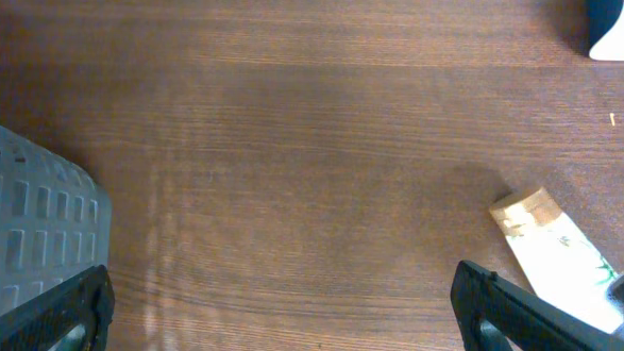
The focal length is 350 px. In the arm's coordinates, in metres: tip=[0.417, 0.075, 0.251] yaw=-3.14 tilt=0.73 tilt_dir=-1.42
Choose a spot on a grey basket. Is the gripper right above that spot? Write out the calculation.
Grey basket: pixel (27, 206)
Spot straight below the gripper: (316, 262)
Offset right in the picture ≈ -0.200 m
Offset up in the picture ≈ 0.037 m
Picture right, in the arm's axes = (cos(yaw), sin(yaw)) = (cos(-3.14), sin(-3.14)) = (-1.000, -0.002)
Picture up, in the arm's axes = (-sin(yaw), cos(yaw)) = (0.002, -1.000)
Move = offset right · picture right + offset up · picture up = -0.200 · (-1.000, -0.002) + 0.037 · (0.002, -1.000) = (0.200, -0.037) m
Target = tip + move = (0.417, 0.075) + (0.200, -0.037) = (0.617, 0.038) m
Distance to move = √(0.200² + (-0.037)²) = 0.203 m
Lined up (within 0.02 m)? 0.203 ≥ 0.02, so no
